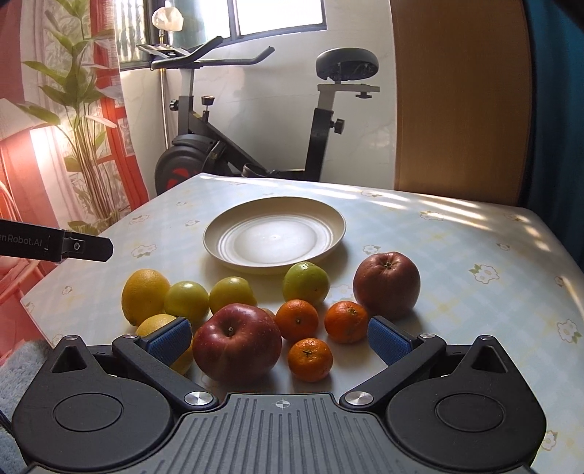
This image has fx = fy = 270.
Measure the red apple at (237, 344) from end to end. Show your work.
Real size ≈ 5.9 cm
Endpoints: (214, 313), (261, 376)
Size in the image = sqrt((261 - 214)^2 + (376 - 313)^2) = 79 px
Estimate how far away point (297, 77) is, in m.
1.011
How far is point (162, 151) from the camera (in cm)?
133.6
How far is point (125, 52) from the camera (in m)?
1.045
